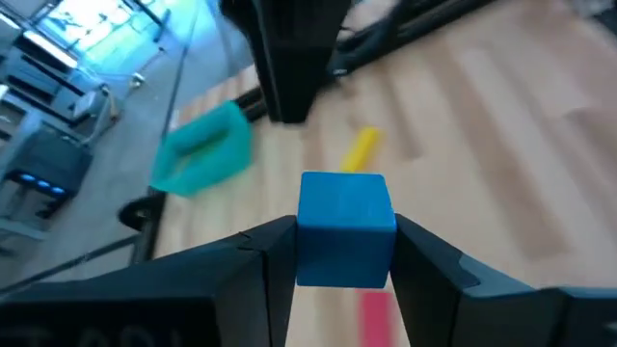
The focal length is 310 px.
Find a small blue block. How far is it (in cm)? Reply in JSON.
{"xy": [345, 212], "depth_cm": 9.8}
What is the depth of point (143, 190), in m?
2.441
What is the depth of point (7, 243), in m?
3.299
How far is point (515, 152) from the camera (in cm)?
34.1
